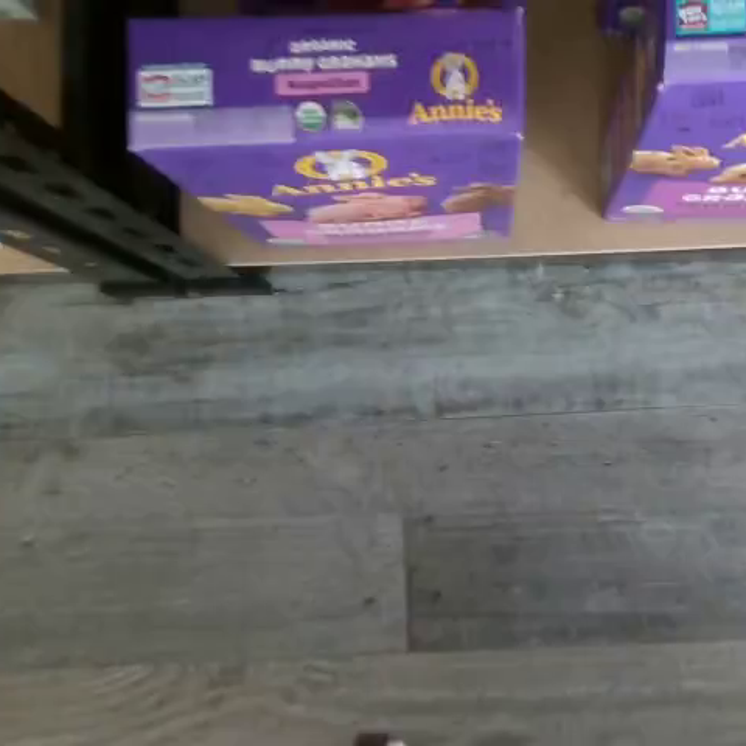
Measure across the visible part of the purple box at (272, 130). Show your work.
Actual size ~ 13.5 cm
Edges: (129, 135), (522, 122)
Size in the image = sqrt((522 - 129)**2 + (135 - 122)**2) = 393 px
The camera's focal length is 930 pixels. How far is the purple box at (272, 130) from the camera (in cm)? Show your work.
Depth = focal length * actual size / size in the image = 930 * 13.5 / 393 = 31.9 cm
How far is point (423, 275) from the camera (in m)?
0.59
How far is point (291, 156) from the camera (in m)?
0.34
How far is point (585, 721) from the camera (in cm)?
56.8
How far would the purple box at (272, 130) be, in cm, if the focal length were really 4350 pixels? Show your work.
Depth = focal length * actual size / size in the image = 4350 * 13.5 / 393 = 149.4 cm
